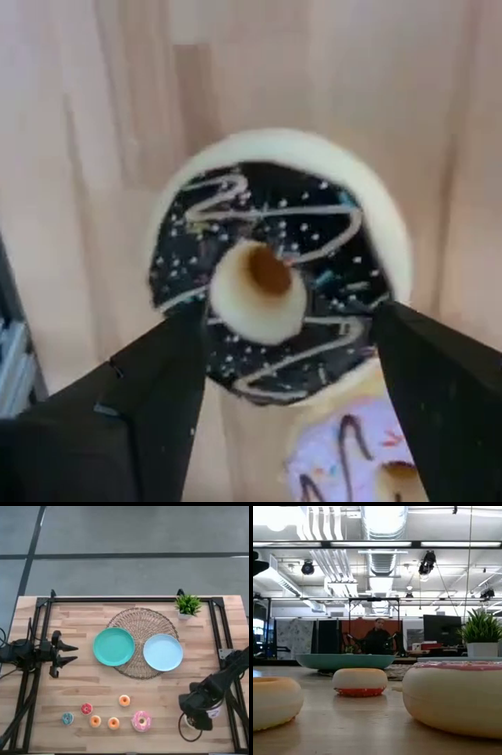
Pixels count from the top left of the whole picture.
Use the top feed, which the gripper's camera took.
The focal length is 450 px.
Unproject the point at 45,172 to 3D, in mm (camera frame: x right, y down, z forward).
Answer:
(-82, -31, 180)

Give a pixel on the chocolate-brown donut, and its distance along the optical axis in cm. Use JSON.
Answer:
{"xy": [268, 279], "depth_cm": 12.0}

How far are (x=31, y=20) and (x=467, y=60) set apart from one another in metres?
0.142

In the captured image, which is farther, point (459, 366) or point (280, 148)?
point (280, 148)

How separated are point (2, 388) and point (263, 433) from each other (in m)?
0.126

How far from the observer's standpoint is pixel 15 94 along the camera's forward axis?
0.559ft

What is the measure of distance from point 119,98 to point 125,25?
2.3cm

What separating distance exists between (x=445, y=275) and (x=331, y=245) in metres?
0.057

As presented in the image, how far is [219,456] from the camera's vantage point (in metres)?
0.212

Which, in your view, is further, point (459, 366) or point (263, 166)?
point (263, 166)

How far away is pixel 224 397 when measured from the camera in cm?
19.5

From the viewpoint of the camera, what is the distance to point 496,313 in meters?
0.143

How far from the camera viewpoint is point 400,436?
0.164 m

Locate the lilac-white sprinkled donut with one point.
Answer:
(352, 446)

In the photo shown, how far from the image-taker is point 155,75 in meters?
0.150

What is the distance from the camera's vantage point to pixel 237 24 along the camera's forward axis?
135mm

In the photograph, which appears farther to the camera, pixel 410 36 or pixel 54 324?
pixel 54 324

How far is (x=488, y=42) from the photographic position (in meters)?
0.116

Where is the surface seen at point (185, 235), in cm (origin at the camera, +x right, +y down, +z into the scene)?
(-1.7, -0.4, 11.9)
